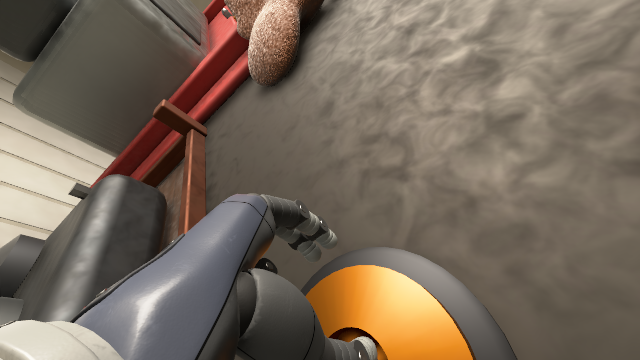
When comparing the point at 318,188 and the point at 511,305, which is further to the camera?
the point at 318,188

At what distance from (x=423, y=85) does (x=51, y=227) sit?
281.4 cm

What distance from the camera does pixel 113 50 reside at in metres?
1.003

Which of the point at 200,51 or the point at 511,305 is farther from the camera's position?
the point at 200,51

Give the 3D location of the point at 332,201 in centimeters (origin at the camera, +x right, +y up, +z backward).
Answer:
(2.2, -3.8, -45.8)

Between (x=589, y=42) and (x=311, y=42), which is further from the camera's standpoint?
(x=311, y=42)

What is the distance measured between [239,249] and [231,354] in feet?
0.111

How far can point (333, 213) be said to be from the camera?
44.4 cm

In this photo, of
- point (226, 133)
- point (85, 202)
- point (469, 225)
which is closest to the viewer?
point (469, 225)

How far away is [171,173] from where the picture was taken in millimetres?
1062

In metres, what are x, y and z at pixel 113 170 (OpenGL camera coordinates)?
(-0.961, 0.044, -1.213)

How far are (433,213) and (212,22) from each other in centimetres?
245.7

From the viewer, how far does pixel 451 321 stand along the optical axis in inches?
9.67

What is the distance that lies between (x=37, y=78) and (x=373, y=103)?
4.218ft

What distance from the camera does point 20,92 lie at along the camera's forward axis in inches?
39.54

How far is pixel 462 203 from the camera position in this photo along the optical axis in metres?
0.326

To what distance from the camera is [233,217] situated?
11.2 cm

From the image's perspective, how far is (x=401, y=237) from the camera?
35.2cm

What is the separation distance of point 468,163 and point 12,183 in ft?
10.114

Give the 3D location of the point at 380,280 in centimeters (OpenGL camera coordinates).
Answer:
(7.0, -11.6, -30.1)

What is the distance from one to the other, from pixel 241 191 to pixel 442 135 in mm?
479

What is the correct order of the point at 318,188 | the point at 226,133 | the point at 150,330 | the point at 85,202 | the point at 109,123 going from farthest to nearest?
the point at 109,123, the point at 226,133, the point at 85,202, the point at 318,188, the point at 150,330

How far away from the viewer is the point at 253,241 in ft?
0.358
